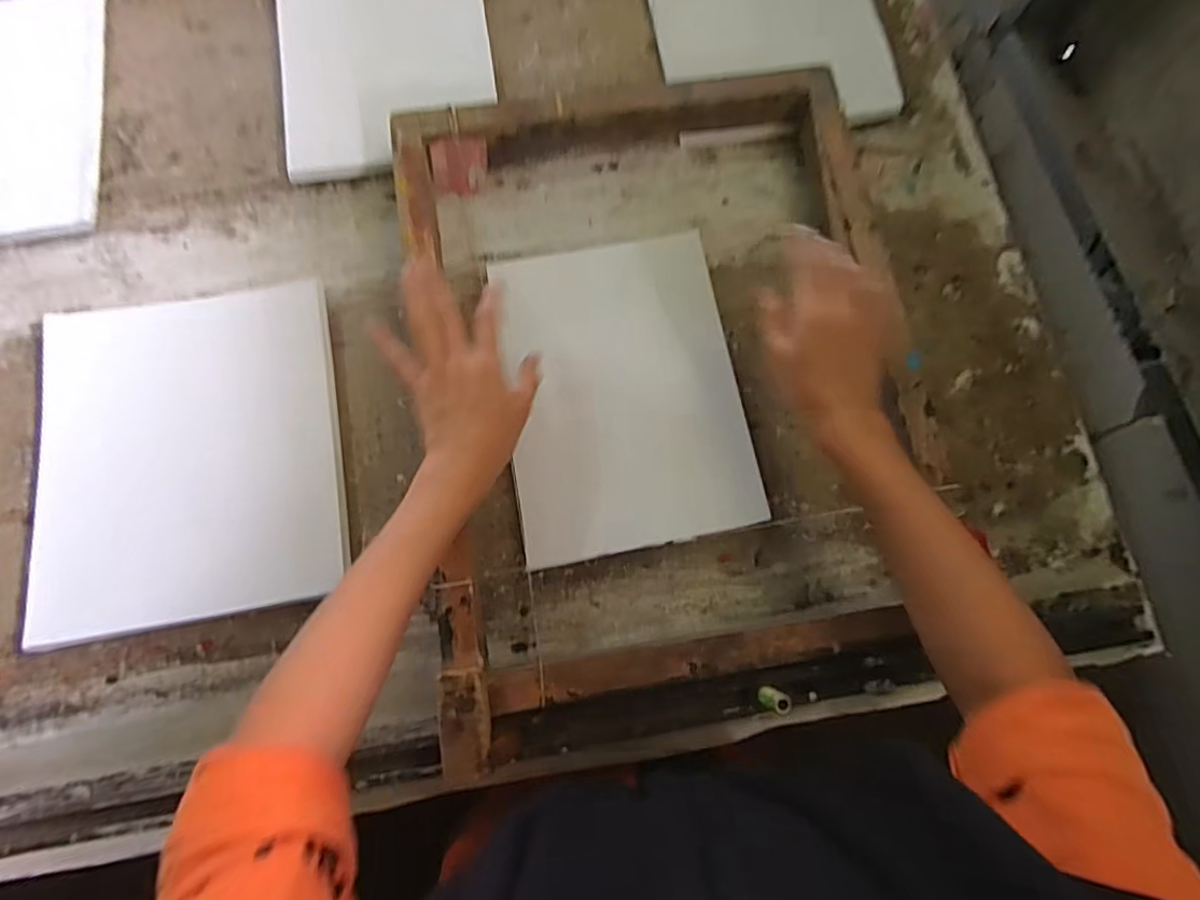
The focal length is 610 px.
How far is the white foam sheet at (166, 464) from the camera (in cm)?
50.7
